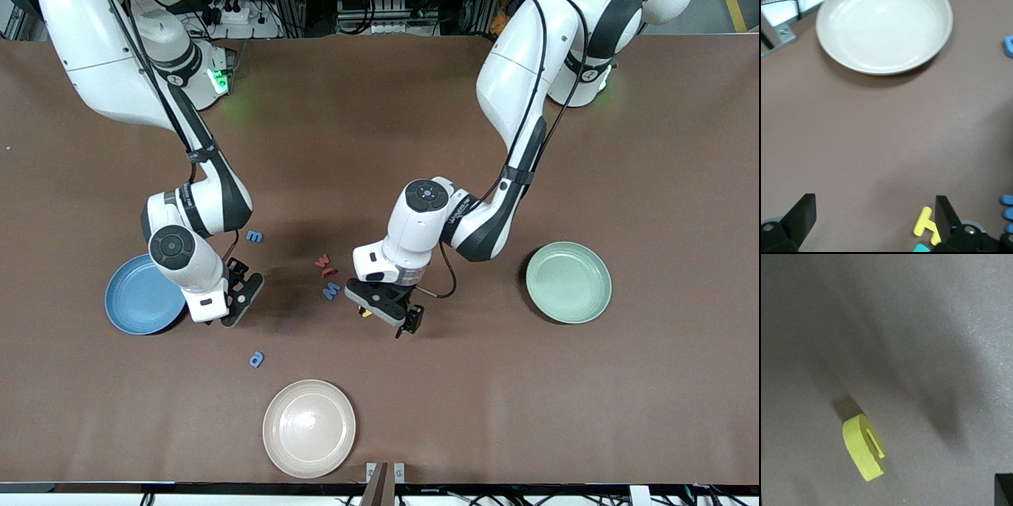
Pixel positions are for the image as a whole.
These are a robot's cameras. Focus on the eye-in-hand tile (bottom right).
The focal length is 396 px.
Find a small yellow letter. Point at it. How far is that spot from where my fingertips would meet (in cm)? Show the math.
Where the fingertips would meet: at (879, 479), depth: about 16.4 cm
Small yellow letter: at (863, 448), depth: about 15.9 cm
Forward = object depth - fingertip depth = 15.9 - 16.4 = -0.5 cm
Right of the fingertips: about -0.6 cm
Down from the fingertips: about -1.4 cm
Total distance = sqrt(forward^2 + right^2 + down^2) = sqrt((-0.5)^2 + (-0.6)^2 + (-1.4)^2) = 1.6 cm
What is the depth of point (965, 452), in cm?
18.4
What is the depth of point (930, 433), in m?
0.182
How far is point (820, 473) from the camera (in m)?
0.184
